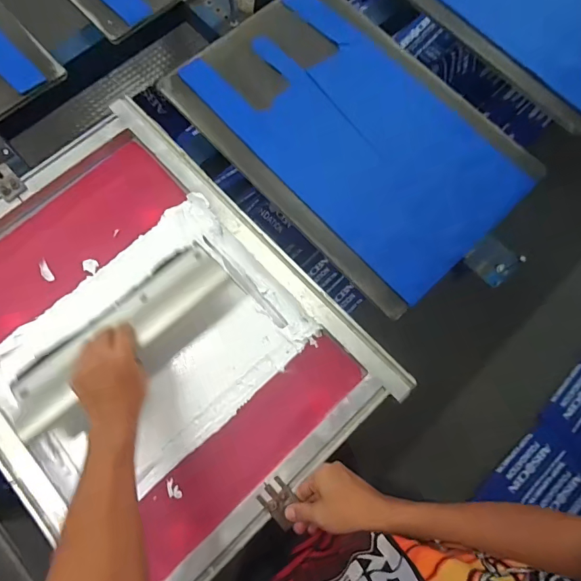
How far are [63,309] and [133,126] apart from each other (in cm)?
32.6

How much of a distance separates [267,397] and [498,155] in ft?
1.888

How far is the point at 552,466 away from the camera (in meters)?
1.305

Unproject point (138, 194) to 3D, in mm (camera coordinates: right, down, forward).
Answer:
(-264, -167, 685)

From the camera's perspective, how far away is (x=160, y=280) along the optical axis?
23.28 inches

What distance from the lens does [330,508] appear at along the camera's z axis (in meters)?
0.446

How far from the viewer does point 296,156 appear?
95.8 cm

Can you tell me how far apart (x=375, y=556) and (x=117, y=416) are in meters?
0.308

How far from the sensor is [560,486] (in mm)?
1293

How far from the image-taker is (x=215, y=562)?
0.482 m

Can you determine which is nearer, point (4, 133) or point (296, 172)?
point (4, 133)

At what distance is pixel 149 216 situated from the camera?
67.3 cm

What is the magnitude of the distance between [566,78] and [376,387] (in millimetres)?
863

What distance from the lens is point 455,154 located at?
0.673 metres

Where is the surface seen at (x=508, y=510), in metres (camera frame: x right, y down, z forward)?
(0.223, 0.224, 0.386)

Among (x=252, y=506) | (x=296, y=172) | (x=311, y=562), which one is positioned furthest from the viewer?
(x=296, y=172)

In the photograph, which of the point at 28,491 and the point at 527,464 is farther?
the point at 527,464

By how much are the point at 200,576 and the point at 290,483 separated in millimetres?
155

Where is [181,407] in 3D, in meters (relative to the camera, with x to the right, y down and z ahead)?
(-0.155, 0.167, 0.551)

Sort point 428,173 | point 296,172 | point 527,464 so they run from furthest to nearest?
point 527,464
point 296,172
point 428,173

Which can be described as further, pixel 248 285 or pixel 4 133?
pixel 4 133

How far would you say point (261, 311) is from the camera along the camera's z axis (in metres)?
0.595

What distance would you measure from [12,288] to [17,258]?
4.9 cm
